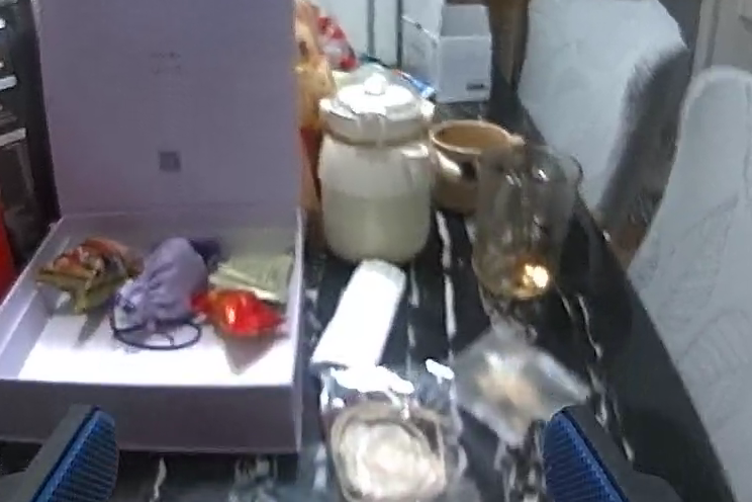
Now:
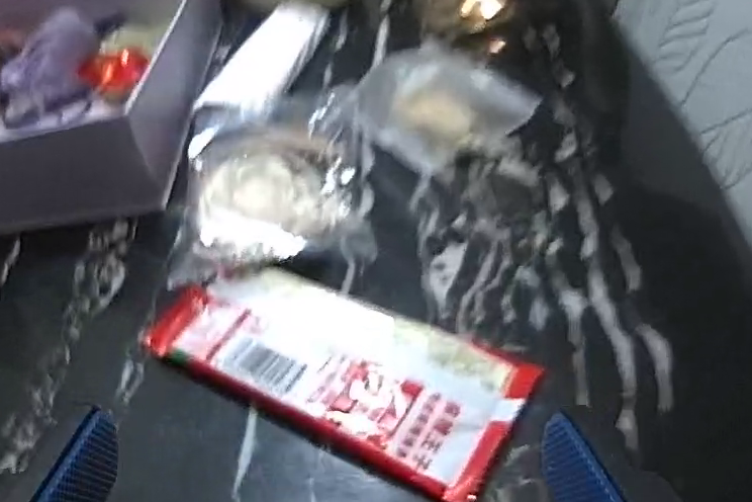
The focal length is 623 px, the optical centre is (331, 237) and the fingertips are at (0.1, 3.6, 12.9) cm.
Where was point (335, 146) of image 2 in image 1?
[440, 416]
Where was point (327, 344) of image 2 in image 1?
out of view
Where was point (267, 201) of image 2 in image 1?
[398, 463]
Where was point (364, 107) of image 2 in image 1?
[457, 383]
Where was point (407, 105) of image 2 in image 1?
[493, 386]
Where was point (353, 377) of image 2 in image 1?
out of view
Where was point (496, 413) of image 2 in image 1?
out of view
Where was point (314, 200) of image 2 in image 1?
[428, 461]
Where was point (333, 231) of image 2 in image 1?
[445, 487]
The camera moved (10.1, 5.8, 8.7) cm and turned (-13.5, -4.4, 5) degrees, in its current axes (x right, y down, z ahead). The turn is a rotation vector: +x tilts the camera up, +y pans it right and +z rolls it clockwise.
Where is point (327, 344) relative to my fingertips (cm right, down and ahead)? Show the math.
In image 1: out of view, so can't triangulate
Depth ≈ 21.9 cm
Right of the camera = (x − centre x) × depth ÷ focal length = (327 − 331) × 21.9 ÷ 623 = -0.1 cm
Down from the camera = (y − centre y) × depth ÷ focal length = (344 − 237) × 21.9 ÷ 623 = 3.8 cm
Offset = (right, down, depth) − fingertips = (-0.1, 3.8, 21.9) − (0.1, 3.6, 12.9) = (-0.2, 0.2, 9.0) cm
Between the fingers? no
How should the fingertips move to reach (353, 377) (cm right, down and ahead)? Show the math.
In image 1: out of view, so can't triangulate
Depth ≈ 20.7 cm
Right of the camera = (x − centre x) × depth ÷ focal length = (353 − 331) × 20.7 ÷ 623 = 0.7 cm
Down from the camera = (y − centre y) × depth ÷ focal length = (377 − 237) × 20.7 ÷ 623 = 4.7 cm
Offset = (right, down, depth) − fingertips = (0.7, 4.7, 20.7) − (0.1, 3.6, 12.9) = (0.6, 1.1, 7.8) cm
Between the fingers? no
